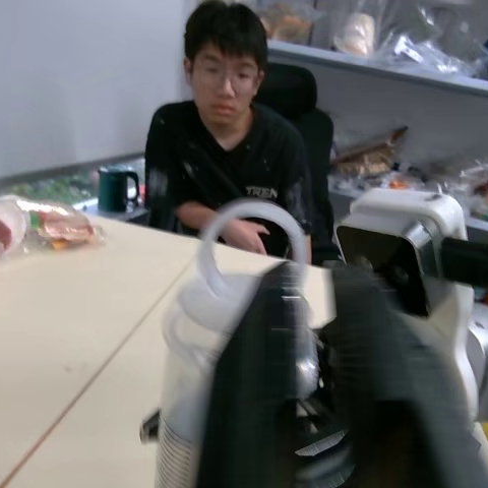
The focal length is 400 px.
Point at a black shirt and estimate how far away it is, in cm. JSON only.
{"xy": [188, 168], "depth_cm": 96.7}
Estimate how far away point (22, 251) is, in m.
0.520
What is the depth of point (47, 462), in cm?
28.1
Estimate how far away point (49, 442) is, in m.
0.295
